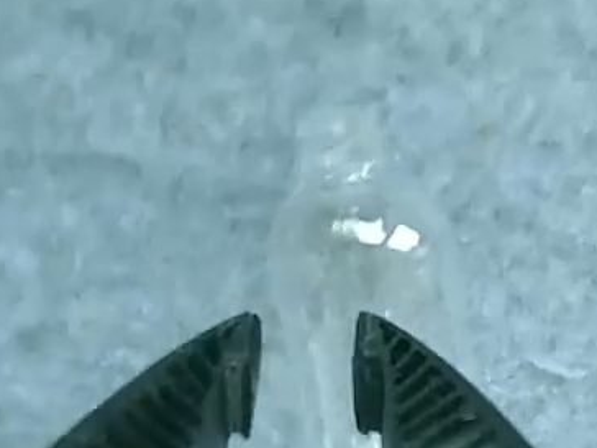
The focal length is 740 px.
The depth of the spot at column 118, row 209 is one hundred seventy-seven millimetres.
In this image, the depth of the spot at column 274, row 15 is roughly one hundred seventy-two millimetres.
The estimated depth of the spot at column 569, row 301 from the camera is one hundred ninety-seven millimetres.
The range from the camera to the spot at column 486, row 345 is one hundred ninety-seven millimetres.
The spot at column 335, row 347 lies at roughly one hundred ninety-two millimetres from the camera.
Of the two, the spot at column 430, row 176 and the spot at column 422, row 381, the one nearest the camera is the spot at column 422, row 381.
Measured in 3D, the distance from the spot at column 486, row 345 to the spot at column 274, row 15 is one hundred two millimetres.
